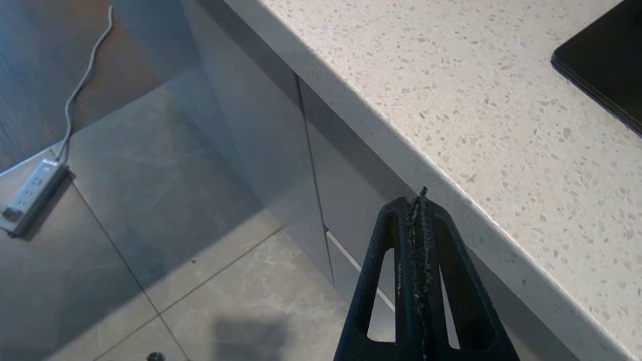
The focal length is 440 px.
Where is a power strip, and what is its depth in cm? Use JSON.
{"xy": [37, 190], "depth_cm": 106.3}
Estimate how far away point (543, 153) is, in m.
0.240
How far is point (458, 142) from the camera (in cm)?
24.0
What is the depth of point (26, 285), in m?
1.000
